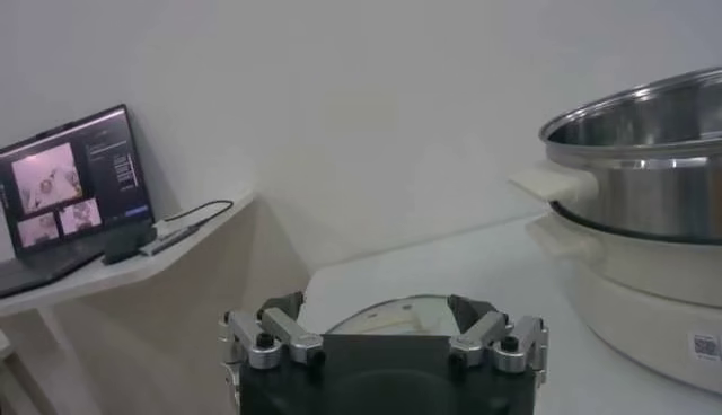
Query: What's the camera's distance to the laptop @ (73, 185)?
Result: Roughly 77.5 centimeters
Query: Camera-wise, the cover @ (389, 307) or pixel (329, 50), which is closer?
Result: The cover @ (389, 307)
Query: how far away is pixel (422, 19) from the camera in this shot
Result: Roughly 64.9 centimeters
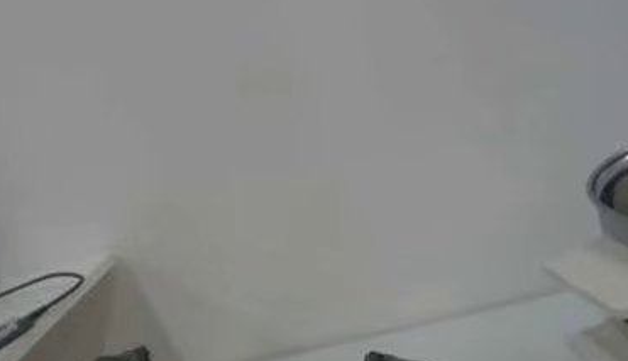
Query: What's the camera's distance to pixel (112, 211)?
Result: Roughly 71.5 centimeters
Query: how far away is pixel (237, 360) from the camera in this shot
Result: Roughly 74.5 centimeters
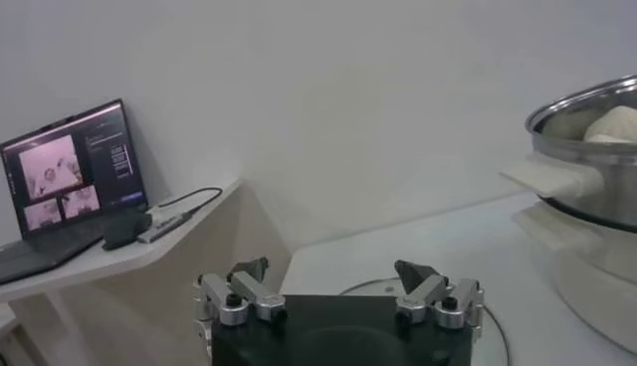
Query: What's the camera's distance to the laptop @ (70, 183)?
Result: Roughly 75.1 centimeters
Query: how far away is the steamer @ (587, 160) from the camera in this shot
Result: Roughly 26.9 centimeters
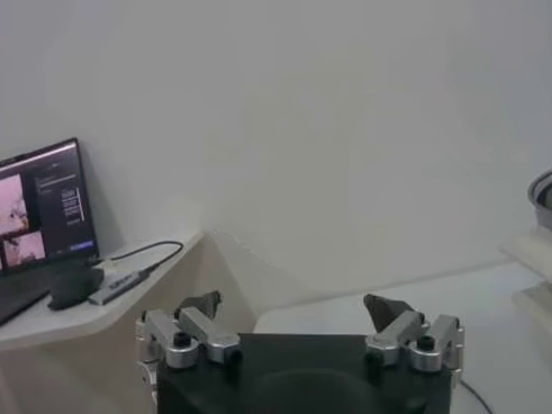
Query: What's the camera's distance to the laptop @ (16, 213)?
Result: Roughly 77.3 centimeters
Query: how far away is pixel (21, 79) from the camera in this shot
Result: Roughly 75.3 centimeters
